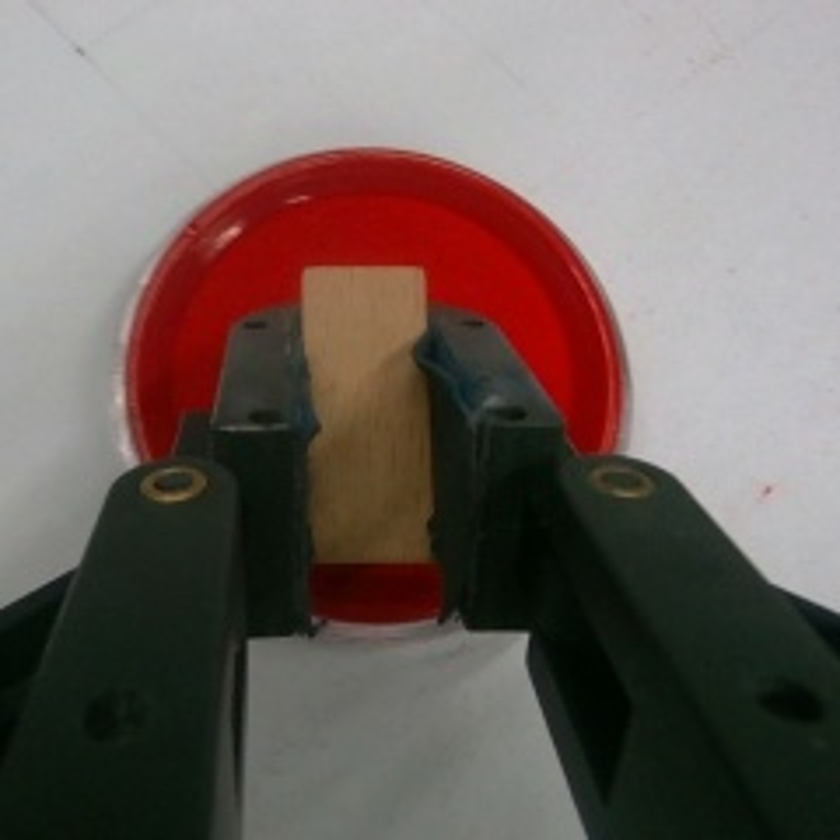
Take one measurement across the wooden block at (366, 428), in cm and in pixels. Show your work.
Actual span ≈ 3.9 cm
Endpoints: (363, 266), (370, 560)
Span in pixels = √((370 - 363)² + (560 - 266)²) = 294 px
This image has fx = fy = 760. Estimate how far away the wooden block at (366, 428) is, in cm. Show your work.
Distance from the camera = focal length × actual span / span in pixels = 760 × 3.9 / 294 = 10.1 cm
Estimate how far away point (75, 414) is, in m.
0.127
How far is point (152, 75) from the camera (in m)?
0.144
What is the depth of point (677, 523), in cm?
7.1
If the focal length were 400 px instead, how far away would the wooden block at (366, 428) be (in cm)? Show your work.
Distance from the camera = focal length × actual span / span in pixels = 400 × 3.9 / 294 = 5.3 cm
